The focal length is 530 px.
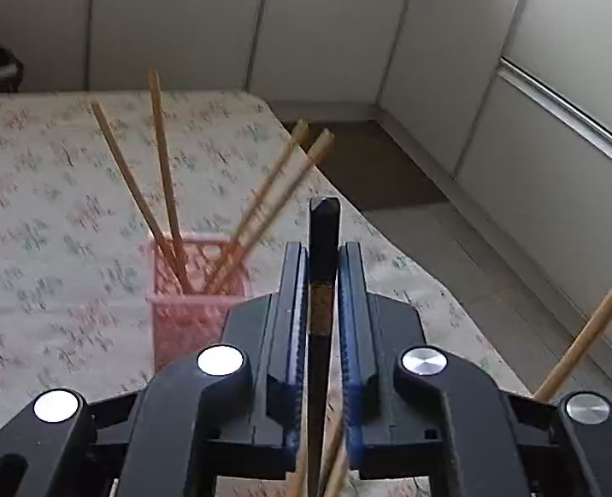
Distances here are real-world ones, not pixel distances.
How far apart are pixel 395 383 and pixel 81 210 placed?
20.89 inches

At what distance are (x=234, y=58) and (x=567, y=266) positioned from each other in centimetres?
87.5

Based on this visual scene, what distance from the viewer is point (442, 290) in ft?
1.88

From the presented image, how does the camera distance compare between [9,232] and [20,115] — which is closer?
[9,232]

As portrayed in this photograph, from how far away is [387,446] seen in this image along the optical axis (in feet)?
0.23

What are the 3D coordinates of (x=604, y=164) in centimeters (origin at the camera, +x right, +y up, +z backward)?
(53.3, 12.8, -82.7)

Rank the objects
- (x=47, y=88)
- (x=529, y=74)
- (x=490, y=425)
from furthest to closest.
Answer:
(x=47, y=88), (x=529, y=74), (x=490, y=425)

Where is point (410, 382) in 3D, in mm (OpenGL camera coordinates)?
(16, -21, -79)

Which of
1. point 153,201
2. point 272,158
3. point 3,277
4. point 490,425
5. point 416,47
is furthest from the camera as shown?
point 416,47

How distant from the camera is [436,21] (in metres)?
1.16

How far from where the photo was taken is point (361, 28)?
4.121 feet

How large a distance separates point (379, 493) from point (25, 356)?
0.30m

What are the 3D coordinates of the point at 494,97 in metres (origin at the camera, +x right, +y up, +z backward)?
(0.406, 0.312, -1.046)

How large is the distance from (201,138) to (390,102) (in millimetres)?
837

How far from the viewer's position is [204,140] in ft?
2.27

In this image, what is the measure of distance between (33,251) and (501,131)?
3.048 feet

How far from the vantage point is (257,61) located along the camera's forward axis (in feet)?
3.99

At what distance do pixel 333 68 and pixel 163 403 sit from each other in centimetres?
133.8

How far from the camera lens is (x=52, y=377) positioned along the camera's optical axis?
389mm

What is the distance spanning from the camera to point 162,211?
1.891 feet

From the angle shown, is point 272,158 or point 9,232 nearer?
point 9,232

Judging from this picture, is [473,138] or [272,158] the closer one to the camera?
[272,158]

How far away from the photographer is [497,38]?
99.8cm
